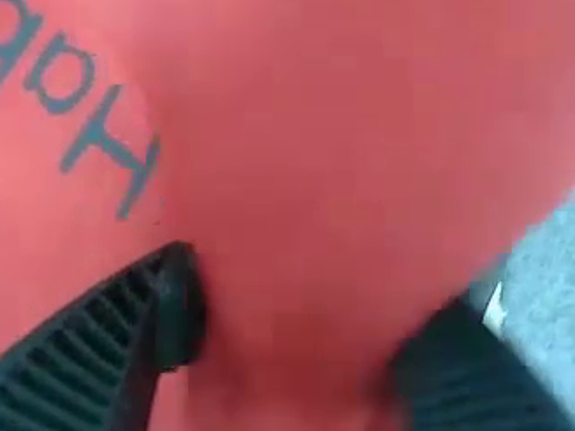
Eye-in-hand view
**Question:** Which has more distance from the camera: the point at (505, 322) or the point at (102, 401)?
**Answer:** The point at (505, 322) is the farther one.

**Question:** Work out how far the point at (122, 331) is from the camera's viewpoint.
**Answer:** Around 111 mm.

**Question:** From this vantage point, how far off is the point at (512, 275)?
**Answer:** Maybe 244 mm.

**Question:** Is the point at (433, 336) at a shallower depth than the point at (524, 247)?
**Answer:** Yes.

**Question:** Estimate, in the real 3D scene, the distance from the point at (512, 275) to the point at (433, 336).
**Answer:** The distance is about 141 mm.

